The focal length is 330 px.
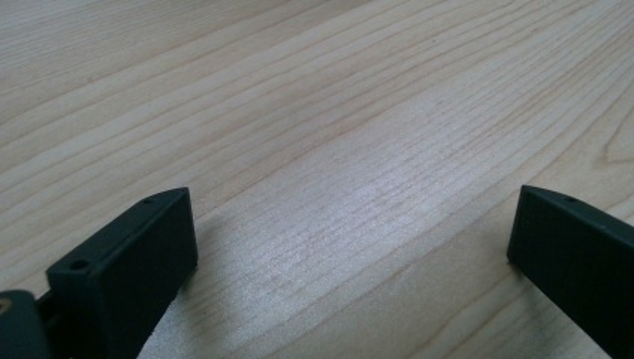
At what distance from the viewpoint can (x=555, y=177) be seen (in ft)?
0.421

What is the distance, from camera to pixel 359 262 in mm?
113

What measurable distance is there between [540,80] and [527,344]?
0.117 meters

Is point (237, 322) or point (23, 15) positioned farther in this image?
point (23, 15)

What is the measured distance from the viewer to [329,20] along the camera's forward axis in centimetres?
16.8

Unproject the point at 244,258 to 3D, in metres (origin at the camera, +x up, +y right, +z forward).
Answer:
(-0.027, -0.026, 0.113)

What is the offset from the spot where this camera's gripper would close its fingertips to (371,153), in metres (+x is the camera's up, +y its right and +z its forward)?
(0.018, 0.012, 0.019)

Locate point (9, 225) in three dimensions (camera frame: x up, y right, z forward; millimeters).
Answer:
(-16, -112, 117)

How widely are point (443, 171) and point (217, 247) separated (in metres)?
0.091

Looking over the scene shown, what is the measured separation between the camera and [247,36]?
0.528 feet

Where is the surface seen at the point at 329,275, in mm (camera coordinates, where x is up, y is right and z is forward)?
(-33, 4, 111)

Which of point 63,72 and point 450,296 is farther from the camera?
point 63,72

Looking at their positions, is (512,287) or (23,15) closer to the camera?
(512,287)

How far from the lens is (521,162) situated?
13.1cm

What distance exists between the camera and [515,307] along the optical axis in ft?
0.353

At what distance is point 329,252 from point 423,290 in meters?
0.034

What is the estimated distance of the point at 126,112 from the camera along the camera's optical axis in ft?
0.457

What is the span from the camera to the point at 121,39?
0.159 m

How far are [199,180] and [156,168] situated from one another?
1.9 centimetres

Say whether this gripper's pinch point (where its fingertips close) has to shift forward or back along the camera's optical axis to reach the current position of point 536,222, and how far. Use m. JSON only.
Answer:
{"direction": "back", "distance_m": 0.027}

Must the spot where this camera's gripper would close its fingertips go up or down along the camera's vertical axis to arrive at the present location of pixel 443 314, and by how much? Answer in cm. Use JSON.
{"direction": "down", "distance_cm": 3.7}

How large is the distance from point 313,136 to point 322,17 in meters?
0.075

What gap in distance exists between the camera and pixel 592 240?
0.226ft

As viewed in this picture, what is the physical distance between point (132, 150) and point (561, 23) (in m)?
0.218

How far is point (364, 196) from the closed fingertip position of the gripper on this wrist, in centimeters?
1.3
